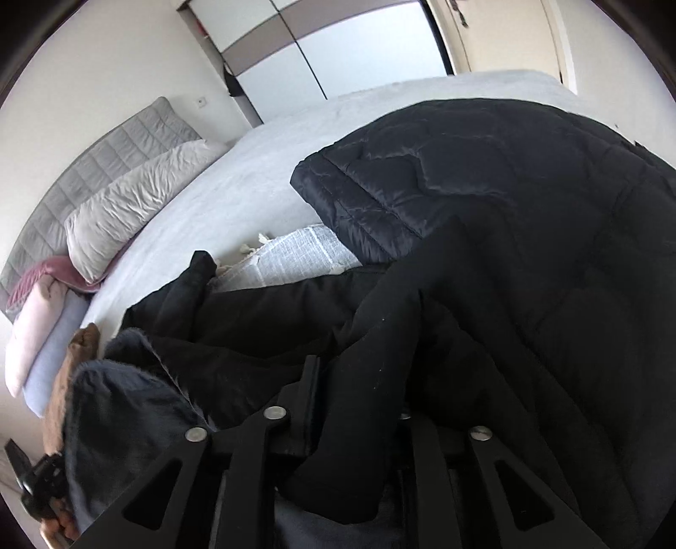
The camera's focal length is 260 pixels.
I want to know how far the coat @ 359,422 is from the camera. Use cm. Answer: Roughly 7.6cm.
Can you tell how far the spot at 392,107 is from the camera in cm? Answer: Roughly 47.9cm.
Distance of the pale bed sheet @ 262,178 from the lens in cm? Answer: Roughly 47.1cm.
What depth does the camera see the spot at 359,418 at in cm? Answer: Roughly 7.7cm.
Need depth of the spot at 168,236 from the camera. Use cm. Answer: Roughly 55.0cm.
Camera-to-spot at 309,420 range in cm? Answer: Roughly 8.0cm.
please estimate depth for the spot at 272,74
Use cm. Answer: Roughly 135.4cm.
